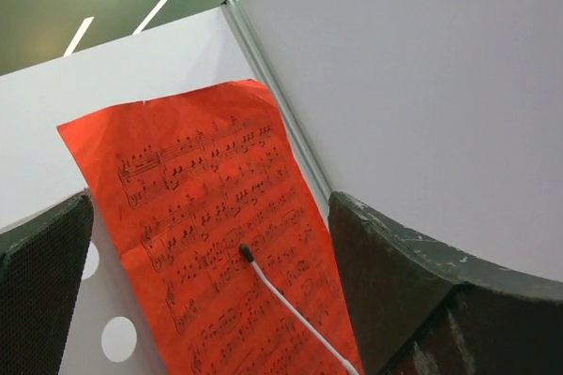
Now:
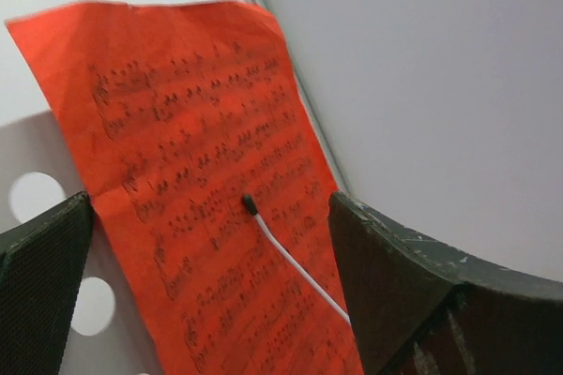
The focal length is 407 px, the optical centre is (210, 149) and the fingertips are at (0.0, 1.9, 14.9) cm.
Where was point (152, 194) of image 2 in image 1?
[164, 249]
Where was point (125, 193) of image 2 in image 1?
[143, 250]
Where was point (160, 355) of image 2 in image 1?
out of view
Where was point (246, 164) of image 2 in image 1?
[243, 218]
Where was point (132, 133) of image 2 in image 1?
[148, 202]
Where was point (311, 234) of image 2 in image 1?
[304, 276]
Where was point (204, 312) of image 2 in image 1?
[207, 345]
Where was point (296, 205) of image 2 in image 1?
[290, 251]
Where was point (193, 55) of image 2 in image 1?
[196, 132]
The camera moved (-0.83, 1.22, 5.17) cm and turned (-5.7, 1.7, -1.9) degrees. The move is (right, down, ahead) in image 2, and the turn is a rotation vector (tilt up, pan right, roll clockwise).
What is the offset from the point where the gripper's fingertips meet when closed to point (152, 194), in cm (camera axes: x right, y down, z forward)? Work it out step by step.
Match in image 1: (164, 249)
Lens distortion: small
Corrected for the turn = (164, 249) rotated by (5.7, -1.7, 1.9) degrees = (150, 206)
Parallax in y = 206 - 194 = 12 px
Pixels from centre = 206 - 149 = 57 px
Depth = (focal length · move down - pixels from centre · move ahead) / parallax = (407 · 1.22 - 57 · 5.17) / 12 = (496.54 - 294.69) / 12 = 201.85 / 12 = 16.8 cm
Right of the camera = (x - centre x) · depth / focal length = (152 - 210) · 16.8 / 407 = -2.4 cm
Down from the camera = (y - centre y) · depth / focal length = (194 - 149) · 16.8 / 407 = 1.9 cm
From the fingertips = (right, down, depth) - fingertips = (-2.4, 1.9, 16.8) - (0.0, 1.9, 14.9) = (-2.4, 0.0, 1.9) cm
Would the fingertips close on that exact spot? maybe
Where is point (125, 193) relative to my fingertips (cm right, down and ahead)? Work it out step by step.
Match in image 1: (143, 250)
Lens distortion: small
Corrected for the turn = (143, 250) rotated by (5.7, -1.7, 1.9) degrees = (129, 206)
Parallax in y = 206 - 193 = 13 px
Pixels from centre = 206 - 149 = 57 px
Depth = (focal length · move down - pixels from centre · move ahead) / parallax = (407 · 1.22 - 57 · 5.17) / 13 = (496.54 - 294.69) / 13 = 201.85 / 13 = 15.5 cm
Right of the camera = (x - centre x) · depth / focal length = (125 - 210) · 15.5 / 407 = -3.2 cm
Down from the camera = (y - centre y) · depth / focal length = (193 - 149) · 15.5 / 407 = 1.7 cm
From the fingertips = (right, down, depth) - fingertips = (-3.2, 1.7, 15.5) - (0.0, 1.9, 14.9) = (-3.2, -0.2, 0.6) cm
Would the fingertips close on that exact spot? maybe
